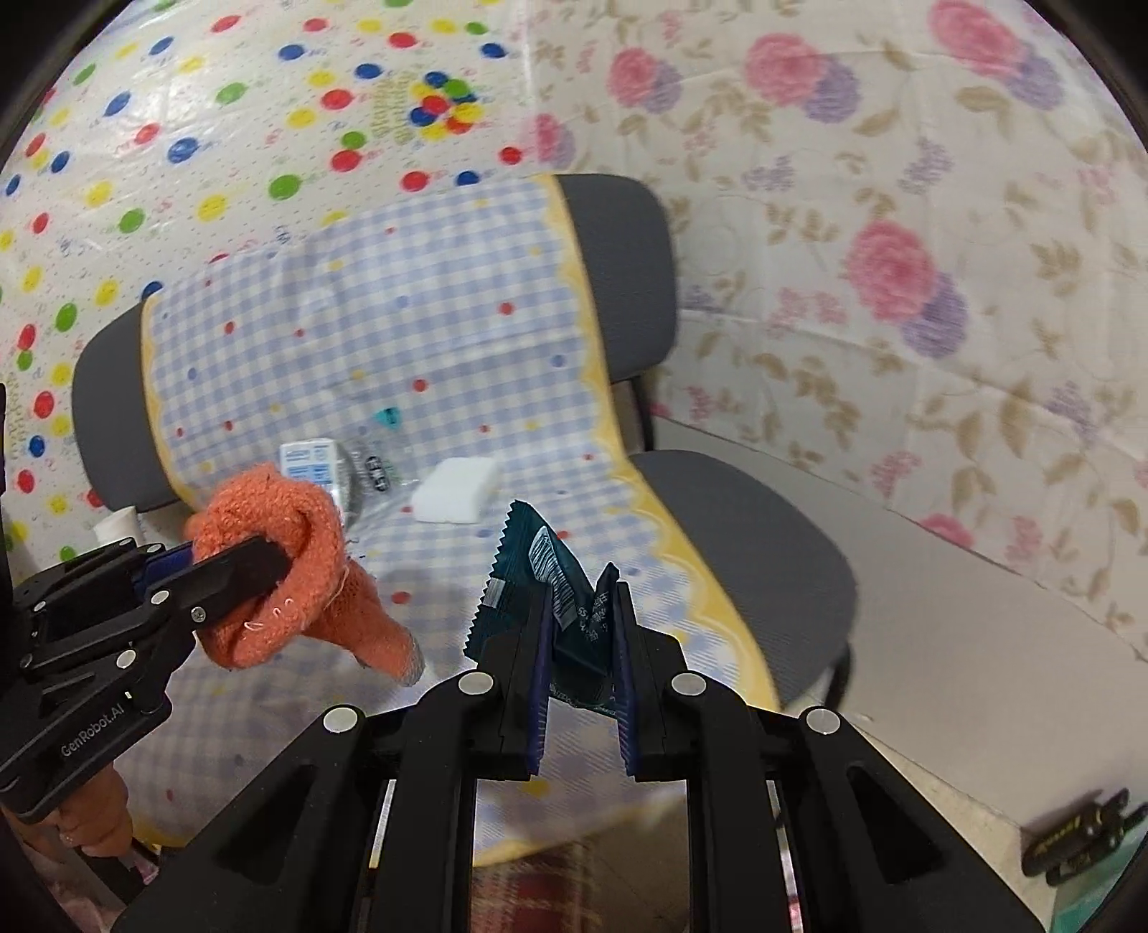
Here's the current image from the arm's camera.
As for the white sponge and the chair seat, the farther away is the white sponge.
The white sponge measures 80 millimeters across.
